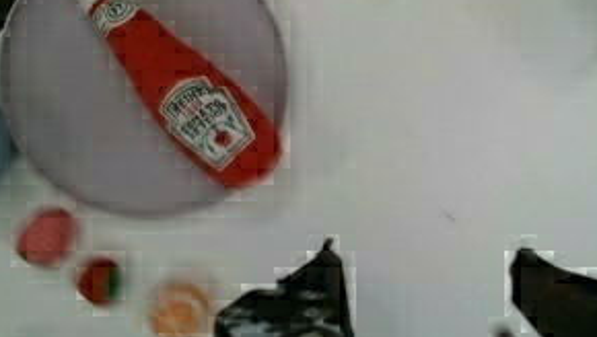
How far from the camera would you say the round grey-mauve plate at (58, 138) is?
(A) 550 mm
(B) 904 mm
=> (A) 550 mm
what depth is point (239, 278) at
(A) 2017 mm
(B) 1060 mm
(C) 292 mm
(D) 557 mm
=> (D) 557 mm
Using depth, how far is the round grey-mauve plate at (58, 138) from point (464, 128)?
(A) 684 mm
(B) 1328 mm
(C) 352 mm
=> (C) 352 mm
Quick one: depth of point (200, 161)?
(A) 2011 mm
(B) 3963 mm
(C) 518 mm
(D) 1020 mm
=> (C) 518 mm
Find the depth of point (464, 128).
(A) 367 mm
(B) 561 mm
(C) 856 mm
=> (B) 561 mm
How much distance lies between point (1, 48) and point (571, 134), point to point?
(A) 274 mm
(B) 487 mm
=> (B) 487 mm
